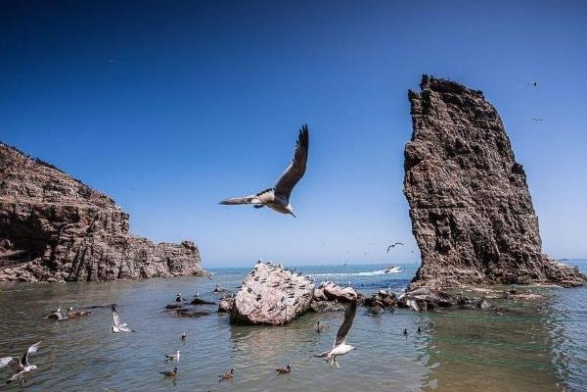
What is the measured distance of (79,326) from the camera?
67.4ft

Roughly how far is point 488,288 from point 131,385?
104 feet

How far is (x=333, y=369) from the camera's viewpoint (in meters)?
12.6

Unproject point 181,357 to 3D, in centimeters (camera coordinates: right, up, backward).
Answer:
(-427, -613, -1460)

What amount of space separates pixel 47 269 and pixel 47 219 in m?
7.56

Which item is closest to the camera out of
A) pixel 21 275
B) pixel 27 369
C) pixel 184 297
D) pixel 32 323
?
pixel 27 369

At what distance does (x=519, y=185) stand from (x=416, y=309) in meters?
25.9

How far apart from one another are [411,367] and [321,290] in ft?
50.1

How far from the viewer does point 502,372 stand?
39.8 ft

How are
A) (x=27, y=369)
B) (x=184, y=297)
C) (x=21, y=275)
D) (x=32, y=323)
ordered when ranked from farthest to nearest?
1. (x=21, y=275)
2. (x=184, y=297)
3. (x=32, y=323)
4. (x=27, y=369)

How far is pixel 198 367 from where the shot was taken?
13.2 m

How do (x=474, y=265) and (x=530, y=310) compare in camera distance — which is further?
(x=474, y=265)

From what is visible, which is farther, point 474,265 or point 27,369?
point 474,265

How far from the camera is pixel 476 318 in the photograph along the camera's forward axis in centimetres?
2144

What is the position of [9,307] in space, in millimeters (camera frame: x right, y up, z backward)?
(-20730, -8100, -27969)

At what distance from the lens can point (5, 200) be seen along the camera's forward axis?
187 feet

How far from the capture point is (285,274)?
78.7 feet

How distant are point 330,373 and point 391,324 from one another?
889 centimetres

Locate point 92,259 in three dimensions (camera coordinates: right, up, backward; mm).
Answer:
(-28854, -9056, -55031)

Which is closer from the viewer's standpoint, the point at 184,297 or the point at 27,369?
the point at 27,369

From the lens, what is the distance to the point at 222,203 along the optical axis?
16.6 feet

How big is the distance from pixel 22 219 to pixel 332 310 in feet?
174

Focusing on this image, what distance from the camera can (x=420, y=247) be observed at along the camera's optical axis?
3638cm
